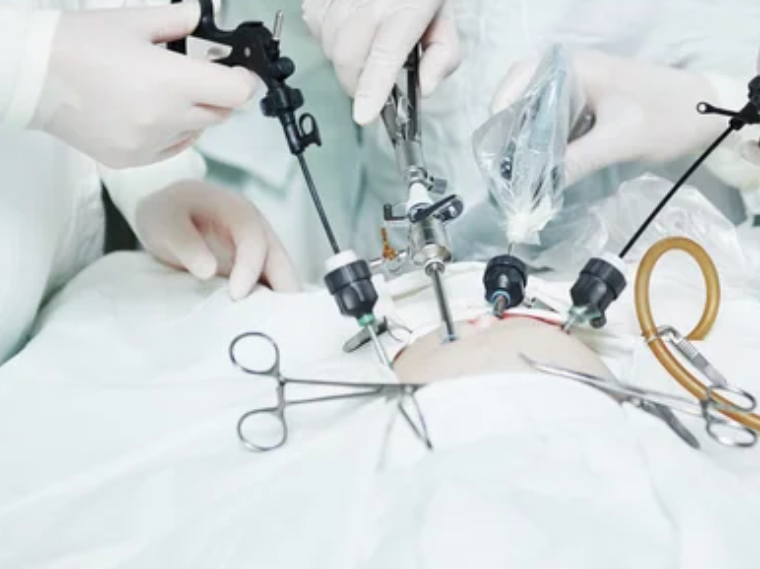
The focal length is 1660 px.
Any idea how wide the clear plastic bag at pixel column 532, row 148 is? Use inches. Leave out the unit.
2.7
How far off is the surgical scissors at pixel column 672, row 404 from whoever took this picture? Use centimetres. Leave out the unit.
105.0
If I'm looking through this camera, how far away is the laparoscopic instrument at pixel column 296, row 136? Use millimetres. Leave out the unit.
1140
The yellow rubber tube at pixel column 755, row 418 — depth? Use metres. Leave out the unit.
1.050
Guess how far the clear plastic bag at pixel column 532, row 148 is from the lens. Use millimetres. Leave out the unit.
1196
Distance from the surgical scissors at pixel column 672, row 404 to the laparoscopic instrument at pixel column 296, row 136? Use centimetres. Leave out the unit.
31.2
